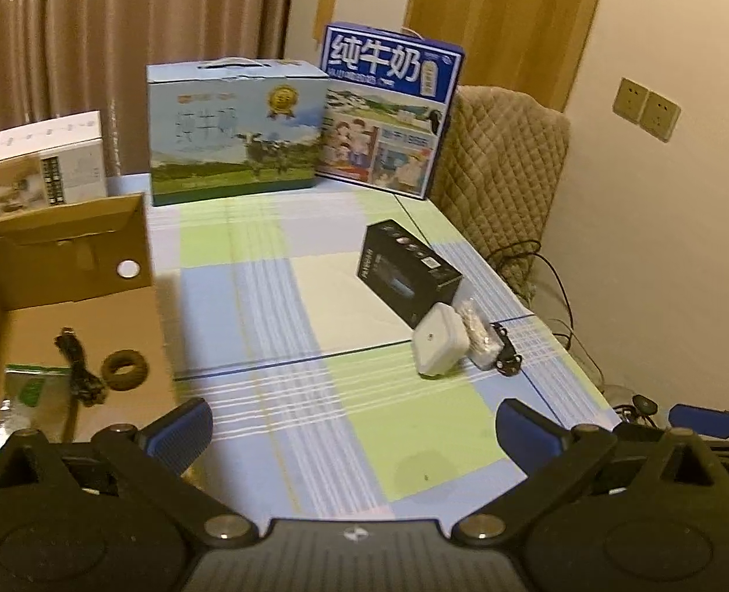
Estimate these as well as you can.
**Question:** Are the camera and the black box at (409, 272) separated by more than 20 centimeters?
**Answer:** yes

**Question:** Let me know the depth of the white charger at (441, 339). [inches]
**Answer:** 17.4 inches

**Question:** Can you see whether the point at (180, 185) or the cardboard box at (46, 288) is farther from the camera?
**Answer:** the point at (180, 185)

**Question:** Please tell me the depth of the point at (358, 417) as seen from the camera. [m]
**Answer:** 0.407 meters

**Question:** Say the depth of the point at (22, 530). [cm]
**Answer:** 4.5 centimeters

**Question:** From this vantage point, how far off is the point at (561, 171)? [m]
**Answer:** 1.013 meters

